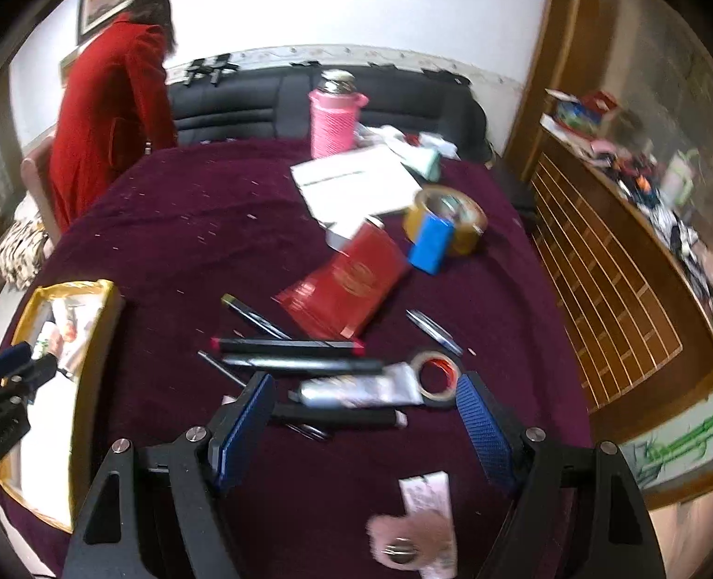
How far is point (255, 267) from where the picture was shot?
12.66 inches

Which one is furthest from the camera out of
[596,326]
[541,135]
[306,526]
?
[541,135]

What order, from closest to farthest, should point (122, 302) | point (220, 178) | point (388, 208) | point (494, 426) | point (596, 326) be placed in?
point (494, 426) → point (122, 302) → point (388, 208) → point (220, 178) → point (596, 326)

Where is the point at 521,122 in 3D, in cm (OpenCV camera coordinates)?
(85.1, -88.1, 111.5)

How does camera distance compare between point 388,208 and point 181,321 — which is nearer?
point 181,321

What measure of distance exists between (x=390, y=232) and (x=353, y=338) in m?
0.178

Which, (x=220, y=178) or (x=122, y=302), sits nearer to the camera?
(x=122, y=302)

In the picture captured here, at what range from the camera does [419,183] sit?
455 mm

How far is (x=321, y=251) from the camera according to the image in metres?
0.349

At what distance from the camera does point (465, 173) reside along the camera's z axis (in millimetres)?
525

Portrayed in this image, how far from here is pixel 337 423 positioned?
0.680 ft

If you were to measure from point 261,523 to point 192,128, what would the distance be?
1648 mm

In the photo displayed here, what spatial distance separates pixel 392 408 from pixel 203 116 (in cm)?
157.8

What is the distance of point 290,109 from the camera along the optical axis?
1147 millimetres

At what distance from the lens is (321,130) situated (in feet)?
1.456

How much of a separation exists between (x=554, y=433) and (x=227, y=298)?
0.368m

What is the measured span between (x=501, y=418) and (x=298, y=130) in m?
1.426

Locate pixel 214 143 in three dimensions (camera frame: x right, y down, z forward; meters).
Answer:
(-0.347, -0.358, 0.567)

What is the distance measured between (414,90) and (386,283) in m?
1.290

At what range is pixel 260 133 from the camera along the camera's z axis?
121.8cm

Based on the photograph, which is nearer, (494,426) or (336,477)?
(494,426)

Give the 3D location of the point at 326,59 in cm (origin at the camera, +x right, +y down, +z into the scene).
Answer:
(-16.5, -120.7, 112.9)

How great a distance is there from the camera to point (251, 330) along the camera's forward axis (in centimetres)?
26.8
